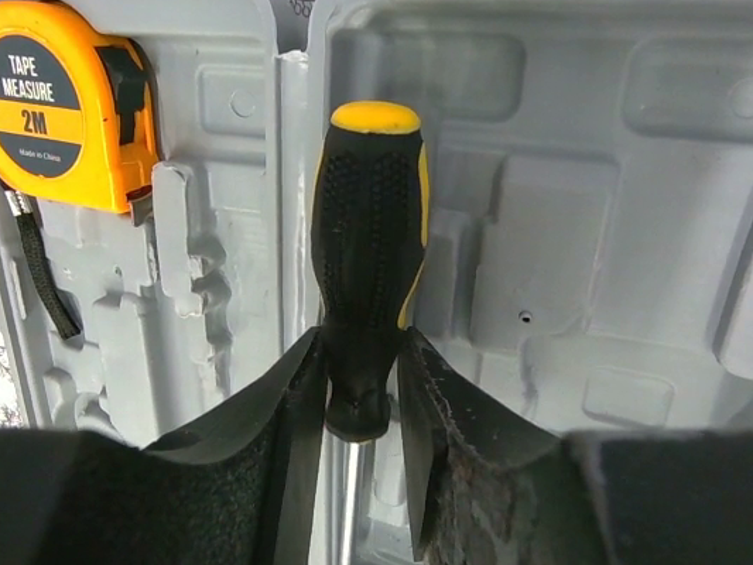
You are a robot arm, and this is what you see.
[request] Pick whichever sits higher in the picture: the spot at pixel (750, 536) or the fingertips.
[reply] The fingertips.
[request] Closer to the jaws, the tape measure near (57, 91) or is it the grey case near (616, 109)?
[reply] The grey case.
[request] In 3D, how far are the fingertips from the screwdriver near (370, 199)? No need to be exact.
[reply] 2 inches.
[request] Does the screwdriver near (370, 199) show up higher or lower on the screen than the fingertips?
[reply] Higher.
